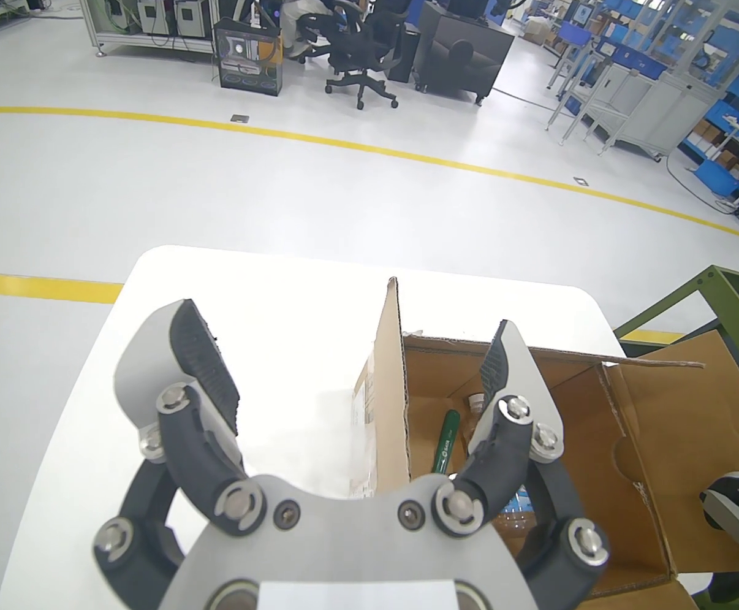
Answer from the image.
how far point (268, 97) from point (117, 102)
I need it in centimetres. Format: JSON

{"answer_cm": 96.2}

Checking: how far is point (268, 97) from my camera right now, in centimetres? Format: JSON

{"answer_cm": 202.9}

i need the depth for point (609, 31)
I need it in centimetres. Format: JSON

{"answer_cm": 276.1}

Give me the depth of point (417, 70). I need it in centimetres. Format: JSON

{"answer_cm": 261.7}

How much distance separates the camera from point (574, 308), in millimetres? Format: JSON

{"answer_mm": 551}

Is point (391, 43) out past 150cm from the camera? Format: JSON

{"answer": true}

